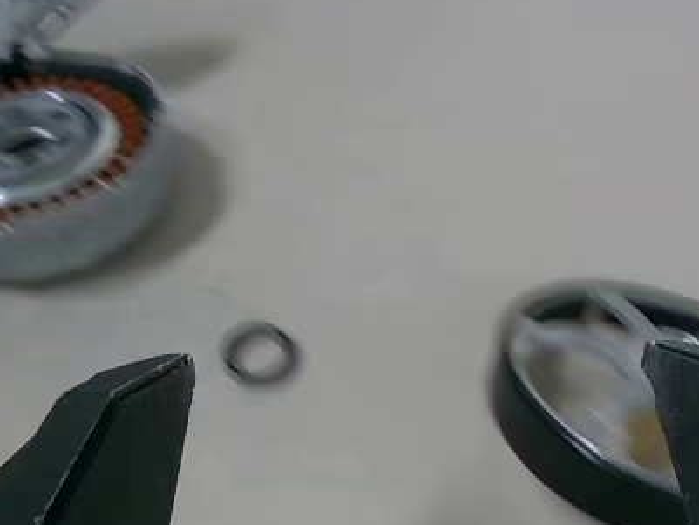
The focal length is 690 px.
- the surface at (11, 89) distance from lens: 23.5 cm
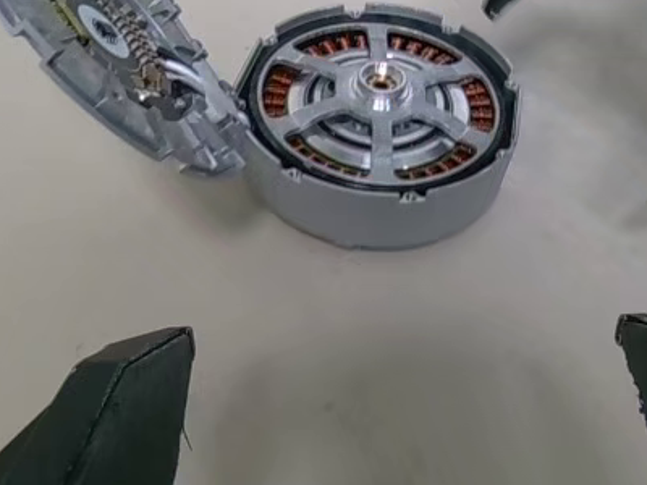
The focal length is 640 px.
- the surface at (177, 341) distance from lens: 9.6 cm
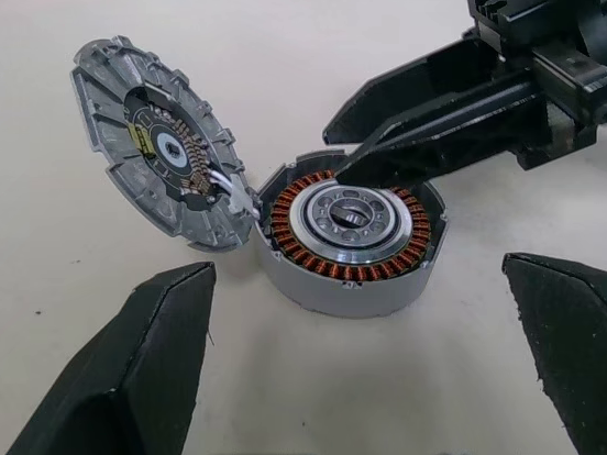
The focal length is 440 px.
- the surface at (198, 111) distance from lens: 15.9 cm
